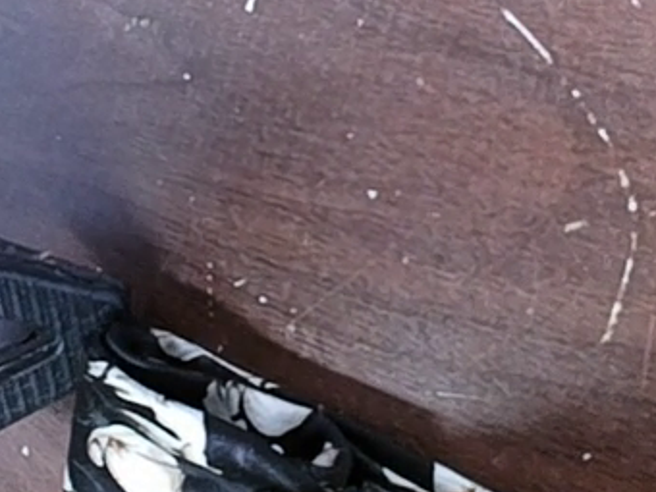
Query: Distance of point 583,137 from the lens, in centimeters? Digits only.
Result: 9.1
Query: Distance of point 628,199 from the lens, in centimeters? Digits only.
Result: 8.6
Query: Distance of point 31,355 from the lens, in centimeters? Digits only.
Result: 12.1
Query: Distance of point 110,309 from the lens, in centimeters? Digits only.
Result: 12.3
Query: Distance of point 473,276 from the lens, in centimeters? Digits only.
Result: 9.8
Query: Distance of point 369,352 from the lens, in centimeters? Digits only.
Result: 10.6
